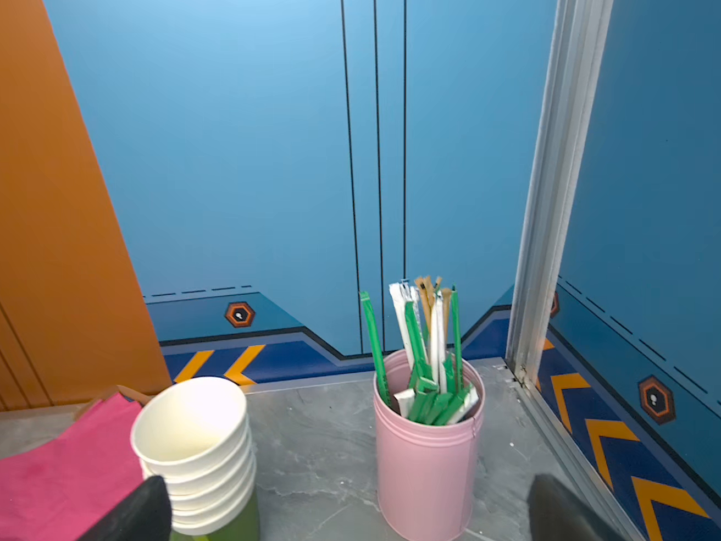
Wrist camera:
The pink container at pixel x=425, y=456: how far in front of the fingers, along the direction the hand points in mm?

Estimated 163 millimeters.

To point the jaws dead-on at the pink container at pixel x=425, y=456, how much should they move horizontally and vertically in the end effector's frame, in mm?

Go 70 millimeters right and 185 millimeters down.

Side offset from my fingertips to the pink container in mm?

From here, 70 millimeters right.

